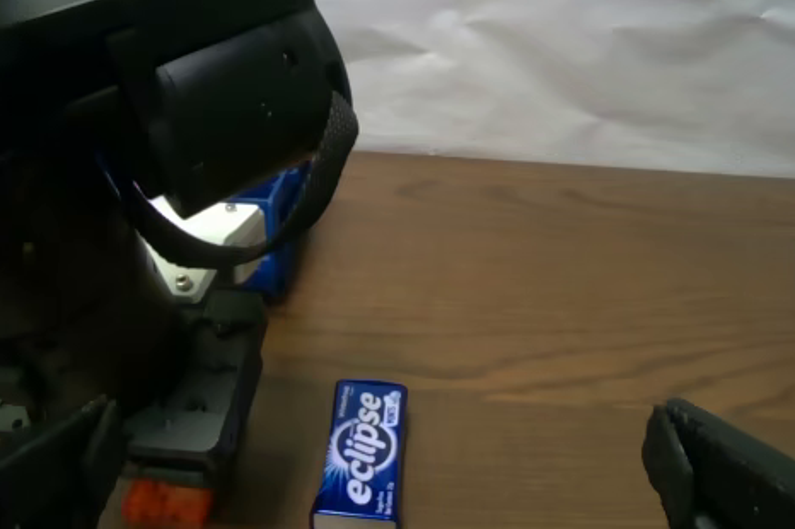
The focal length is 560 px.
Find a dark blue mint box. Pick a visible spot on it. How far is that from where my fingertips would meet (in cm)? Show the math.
Where the fingertips would meet: pixel (392, 399), depth: about 9.9 cm
Dark blue mint box: pixel (362, 478), depth: about 25.0 cm
Ahead = object depth - fingertip depth = 25.0 - 9.9 = 15.1 cm
Right of the fingertips: about -1.3 cm
Down from the fingertips: about 8.2 cm
Distance = sqrt(ahead^2 + right^2 + down^2) = sqrt(15.1^2 + (-1.3)^2 + 8.2^2) = 17.2 cm
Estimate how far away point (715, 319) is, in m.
0.397
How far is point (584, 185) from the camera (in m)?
0.578
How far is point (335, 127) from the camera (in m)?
0.158
